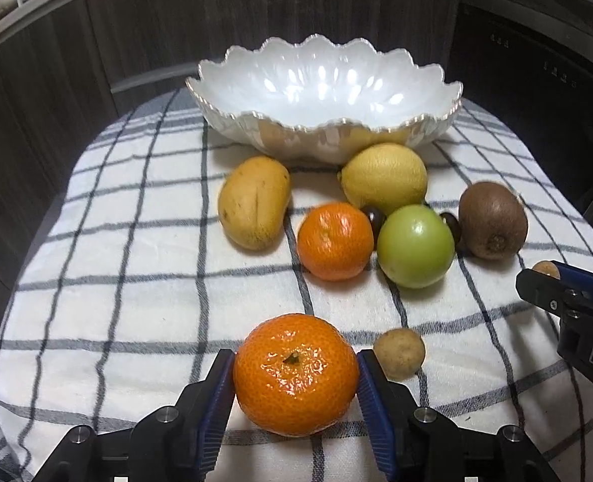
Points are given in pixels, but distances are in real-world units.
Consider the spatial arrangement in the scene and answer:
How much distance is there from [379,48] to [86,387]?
94.5cm

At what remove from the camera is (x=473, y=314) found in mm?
170

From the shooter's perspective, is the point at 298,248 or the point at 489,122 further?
the point at 489,122

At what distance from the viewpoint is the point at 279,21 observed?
25.99 inches

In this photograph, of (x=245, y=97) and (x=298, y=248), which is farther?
(x=245, y=97)

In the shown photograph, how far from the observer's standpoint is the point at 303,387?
8.7 centimetres

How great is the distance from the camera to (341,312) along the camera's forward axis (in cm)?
17.3

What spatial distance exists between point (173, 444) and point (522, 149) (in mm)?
463

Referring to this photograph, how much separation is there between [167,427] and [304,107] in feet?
1.15

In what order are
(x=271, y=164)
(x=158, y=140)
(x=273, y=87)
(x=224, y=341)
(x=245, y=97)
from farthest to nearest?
1. (x=273, y=87)
2. (x=245, y=97)
3. (x=158, y=140)
4. (x=271, y=164)
5. (x=224, y=341)

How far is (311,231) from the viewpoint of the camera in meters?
0.17

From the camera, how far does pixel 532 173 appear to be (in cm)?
28.7

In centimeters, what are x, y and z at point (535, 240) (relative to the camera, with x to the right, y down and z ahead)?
(21.2, -0.8, 21.5)

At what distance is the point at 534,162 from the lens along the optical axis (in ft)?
1.00

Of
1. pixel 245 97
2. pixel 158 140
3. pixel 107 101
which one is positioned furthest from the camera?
pixel 107 101

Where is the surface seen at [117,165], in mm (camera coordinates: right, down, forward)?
(-194, -88, 289)

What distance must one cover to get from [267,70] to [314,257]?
1.014ft

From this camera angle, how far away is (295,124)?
31.4 centimetres

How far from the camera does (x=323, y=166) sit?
0.27m

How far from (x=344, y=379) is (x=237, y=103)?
1.066 feet

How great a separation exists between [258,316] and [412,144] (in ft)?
0.57

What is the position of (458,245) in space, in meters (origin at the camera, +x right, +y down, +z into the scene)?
(0.122, 0.000, 0.210)

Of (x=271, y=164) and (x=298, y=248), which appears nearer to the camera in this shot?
(x=298, y=248)
